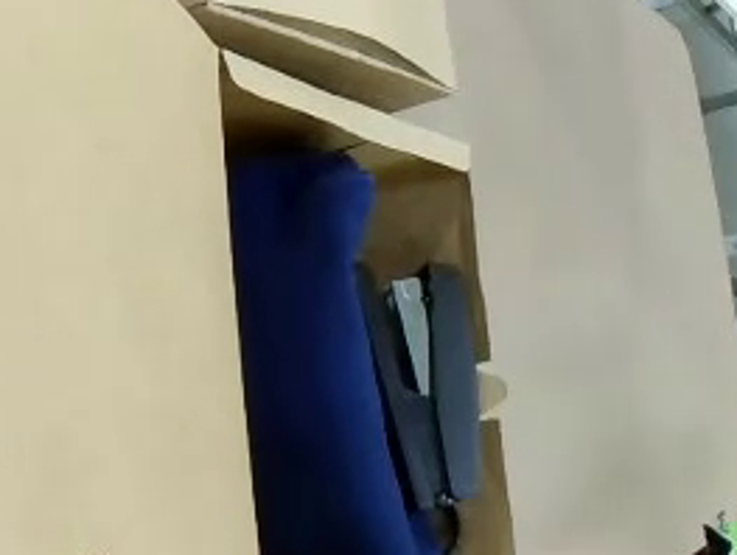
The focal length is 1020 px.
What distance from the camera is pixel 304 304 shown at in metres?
0.405

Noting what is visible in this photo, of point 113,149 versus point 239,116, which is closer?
point 113,149

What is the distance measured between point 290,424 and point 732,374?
856 millimetres

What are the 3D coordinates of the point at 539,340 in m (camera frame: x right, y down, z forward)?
(0.123, 0.045, 0.723)

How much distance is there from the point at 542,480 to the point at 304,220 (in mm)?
358

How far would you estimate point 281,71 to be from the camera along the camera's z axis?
1.423 feet

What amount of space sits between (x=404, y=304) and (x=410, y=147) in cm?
7.3

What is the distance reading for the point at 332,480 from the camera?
0.405 m

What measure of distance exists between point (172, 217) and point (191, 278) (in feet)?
0.070

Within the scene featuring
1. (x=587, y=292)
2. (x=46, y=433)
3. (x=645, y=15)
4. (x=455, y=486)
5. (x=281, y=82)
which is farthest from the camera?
(x=645, y=15)

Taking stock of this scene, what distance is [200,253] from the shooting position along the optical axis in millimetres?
316

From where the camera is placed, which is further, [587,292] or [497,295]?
[587,292]

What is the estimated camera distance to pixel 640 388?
2.871ft

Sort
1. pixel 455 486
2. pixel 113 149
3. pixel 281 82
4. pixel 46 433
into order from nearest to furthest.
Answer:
pixel 46 433
pixel 113 149
pixel 281 82
pixel 455 486

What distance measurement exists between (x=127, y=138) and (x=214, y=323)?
7.5 centimetres

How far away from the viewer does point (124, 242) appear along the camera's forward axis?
0.834 feet

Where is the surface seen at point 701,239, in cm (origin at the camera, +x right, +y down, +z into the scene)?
(37.8, -4.5, 111.0)

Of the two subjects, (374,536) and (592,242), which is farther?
(592,242)

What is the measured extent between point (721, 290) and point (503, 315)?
559mm

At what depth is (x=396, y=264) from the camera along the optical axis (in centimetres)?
52.2

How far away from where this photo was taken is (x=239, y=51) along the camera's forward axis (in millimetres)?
403

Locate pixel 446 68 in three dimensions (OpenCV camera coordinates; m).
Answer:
(0.038, -0.102, 0.490)

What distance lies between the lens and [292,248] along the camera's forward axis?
0.408 metres
